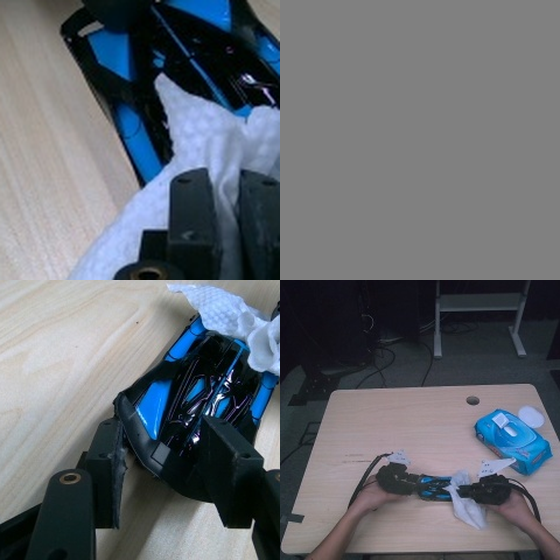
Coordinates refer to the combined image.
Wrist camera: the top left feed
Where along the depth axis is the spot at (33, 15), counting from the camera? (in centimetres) It's about 24.6 cm away.
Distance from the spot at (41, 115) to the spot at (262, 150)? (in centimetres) I'd say 12.0 cm.
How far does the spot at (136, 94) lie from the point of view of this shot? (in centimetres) Its depth is about 15.2 cm.
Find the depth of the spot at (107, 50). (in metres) The depth is 0.163 m.
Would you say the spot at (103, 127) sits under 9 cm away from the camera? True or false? False.
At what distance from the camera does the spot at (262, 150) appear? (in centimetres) Estimated at 9.7 cm.
